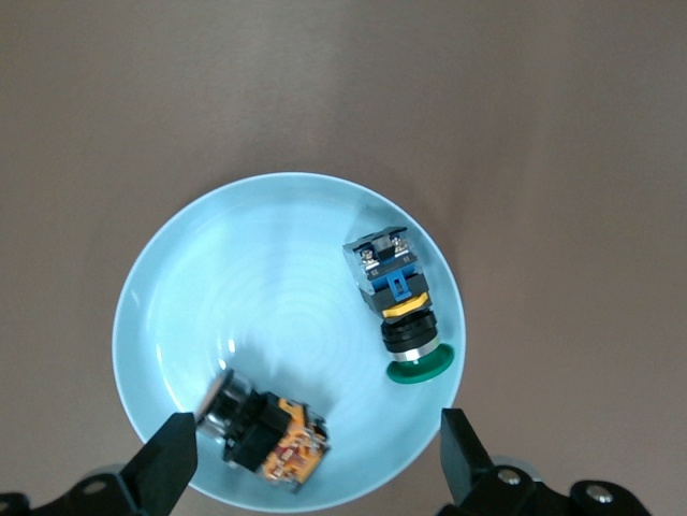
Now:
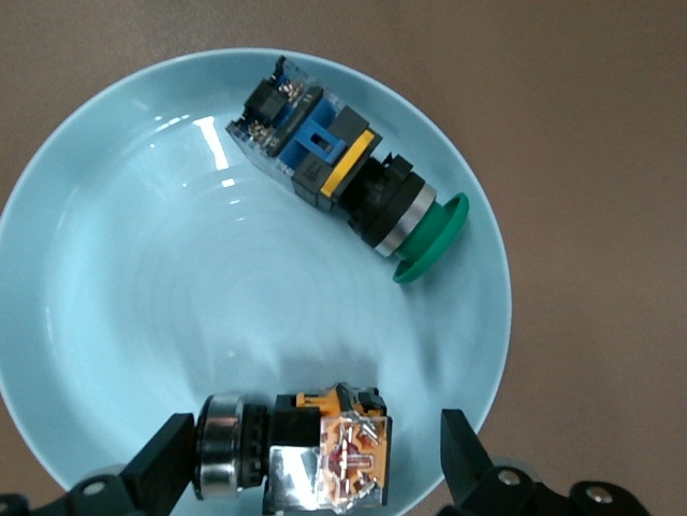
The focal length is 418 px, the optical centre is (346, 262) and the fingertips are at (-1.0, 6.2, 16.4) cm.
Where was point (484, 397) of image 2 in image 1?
[392, 468]
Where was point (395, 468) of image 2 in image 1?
[315, 477]
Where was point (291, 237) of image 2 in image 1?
[339, 310]
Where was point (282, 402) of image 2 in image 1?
[272, 399]
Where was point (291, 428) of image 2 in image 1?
[273, 418]
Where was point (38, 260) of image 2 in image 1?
[176, 240]
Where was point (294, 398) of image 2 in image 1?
[278, 399]
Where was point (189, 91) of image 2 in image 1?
[334, 194]
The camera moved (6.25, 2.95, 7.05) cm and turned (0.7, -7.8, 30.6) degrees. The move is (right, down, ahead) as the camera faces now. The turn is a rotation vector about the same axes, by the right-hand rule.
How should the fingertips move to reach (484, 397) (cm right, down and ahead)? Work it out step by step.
Same point in image 1: (392, 468)
Lens distortion: small
Without the rotation = (392, 468) rotated by (-0.7, 7.8, -30.6) degrees = (555, 413)
Parallax in x = 555 - 484 = 71 px
Pixels from centre = 555 - 346 = 209 px
Depth = (focal length * move right - pixels from centre * move ahead) / parallax = (418 * 6.25 - 209 * 7.05) / 71 = (2612.5 - 1473.45) / 71 = 1139.05 / 71 = 16.0 cm
Right of the camera = (x - centre x) * depth / focal length = (484 - 346) * 16.0 / 418 = 5.3 cm
Down from the camera = (y - centre y) * depth / focal length = (397 - 262) * 16.0 / 418 = 5.2 cm
From the fingertips = (right, down, depth) - fingertips = (5.3, 5.2, 16.0) - (-1.0, 6.2, 16.4) = (6.3, -1.0, -0.4) cm
Between the fingers? no
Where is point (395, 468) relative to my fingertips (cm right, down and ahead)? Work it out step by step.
Same point in image 1: (315, 477)
Lens distortion: small
Without the rotation = (315, 477) rotated by (-0.7, 7.8, -30.6) degrees = (487, 458)
Parallax in x = 487 - 395 = 92 px
Pixels from centre = 487 - 346 = 141 px
Depth = (focal length * move right - pixels from centre * move ahead) / parallax = (418 * 6.25 - 141 * 7.05) / 92 = (2612.5 - 994.05) / 92 = 1618.45 / 92 = 17.6 cm
Right of the camera = (x - centre x) * depth / focal length = (395 - 346) * 17.6 / 418 = 2.1 cm
Down from the camera = (y - centre y) * depth / focal length = (468 - 262) * 17.6 / 418 = 8.7 cm
From the fingertips = (right, down, depth) - fingertips = (2.1, 8.7, 17.6) - (-1.0, 6.2, 16.4) = (3.1, 2.5, 1.2) cm
Between the fingers? no
